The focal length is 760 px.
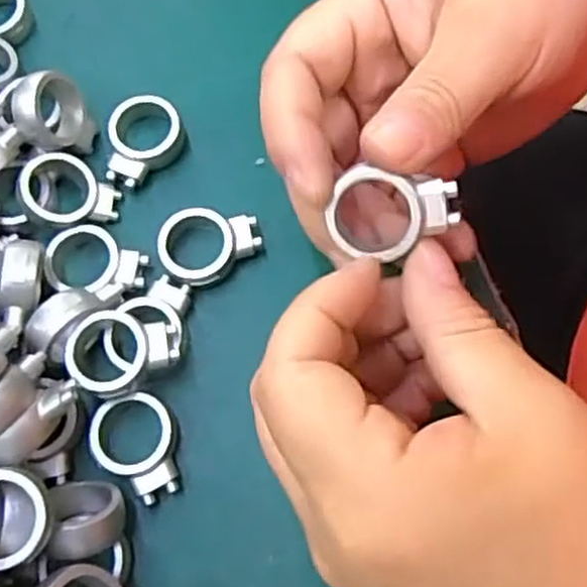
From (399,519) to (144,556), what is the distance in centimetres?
10.7

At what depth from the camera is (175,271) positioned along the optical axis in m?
0.250

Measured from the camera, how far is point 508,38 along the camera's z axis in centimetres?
19.7

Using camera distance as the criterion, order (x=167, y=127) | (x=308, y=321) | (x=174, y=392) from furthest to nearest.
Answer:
1. (x=167, y=127)
2. (x=174, y=392)
3. (x=308, y=321)

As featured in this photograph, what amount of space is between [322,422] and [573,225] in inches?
10.05

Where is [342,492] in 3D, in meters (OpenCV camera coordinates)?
(0.010, 0.041, 0.157)

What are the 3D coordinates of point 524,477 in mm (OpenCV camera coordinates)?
(48, 38, 159)

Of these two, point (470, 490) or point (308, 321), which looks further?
point (308, 321)

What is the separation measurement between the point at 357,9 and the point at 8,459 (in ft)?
0.522

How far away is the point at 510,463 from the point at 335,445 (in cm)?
3.7

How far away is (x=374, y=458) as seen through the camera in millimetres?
157

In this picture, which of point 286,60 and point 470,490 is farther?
point 286,60

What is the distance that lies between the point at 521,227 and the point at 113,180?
0.692 ft

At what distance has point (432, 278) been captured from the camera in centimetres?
19.3

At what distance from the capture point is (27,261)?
0.240m

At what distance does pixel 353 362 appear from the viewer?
0.676 ft

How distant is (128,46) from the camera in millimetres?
292

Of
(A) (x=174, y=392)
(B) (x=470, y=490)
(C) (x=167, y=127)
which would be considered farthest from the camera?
(C) (x=167, y=127)

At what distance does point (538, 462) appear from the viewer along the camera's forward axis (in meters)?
0.162

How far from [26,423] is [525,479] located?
0.445 ft

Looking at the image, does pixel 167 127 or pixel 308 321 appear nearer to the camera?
pixel 308 321

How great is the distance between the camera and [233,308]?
257 millimetres

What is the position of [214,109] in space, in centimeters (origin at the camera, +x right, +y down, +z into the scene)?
(-3.0, -6.9, 27.9)
